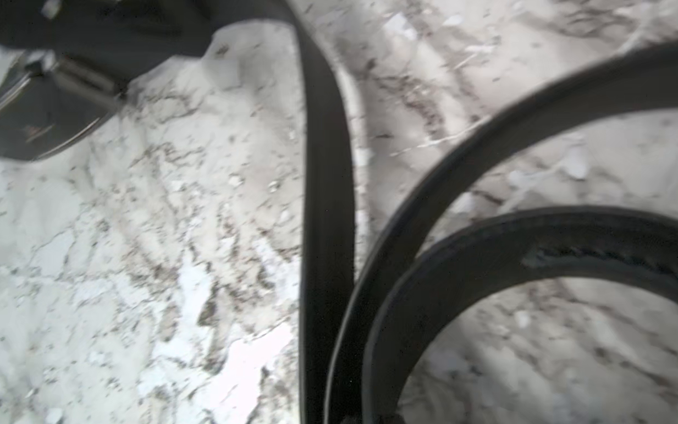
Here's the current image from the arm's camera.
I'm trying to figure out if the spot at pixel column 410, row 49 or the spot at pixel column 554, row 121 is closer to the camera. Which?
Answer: the spot at pixel column 554, row 121
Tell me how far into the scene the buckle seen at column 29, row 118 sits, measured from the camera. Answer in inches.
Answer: 7.3 inches
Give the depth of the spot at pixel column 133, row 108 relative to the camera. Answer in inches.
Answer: 8.5 inches
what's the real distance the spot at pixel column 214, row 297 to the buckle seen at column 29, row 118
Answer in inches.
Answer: 4.8 inches
